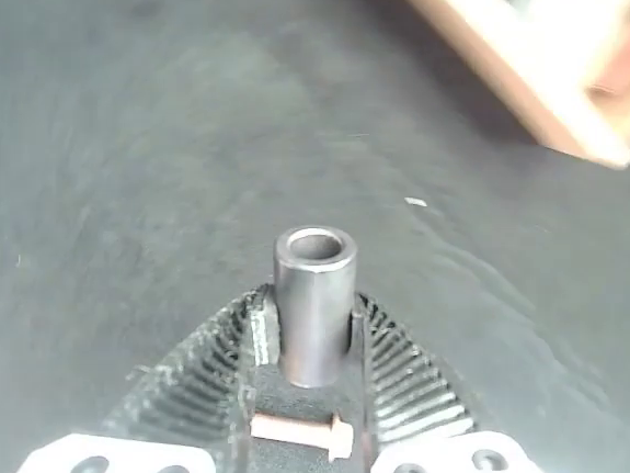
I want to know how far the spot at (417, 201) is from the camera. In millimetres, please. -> approx. 212 mm
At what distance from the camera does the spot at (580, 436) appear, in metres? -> approx. 0.247 m
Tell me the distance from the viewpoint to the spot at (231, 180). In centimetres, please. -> approx. 20.8 cm
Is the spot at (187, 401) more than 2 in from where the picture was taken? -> yes
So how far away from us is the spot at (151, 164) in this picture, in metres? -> approx. 0.205 m
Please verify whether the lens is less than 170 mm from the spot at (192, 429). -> yes
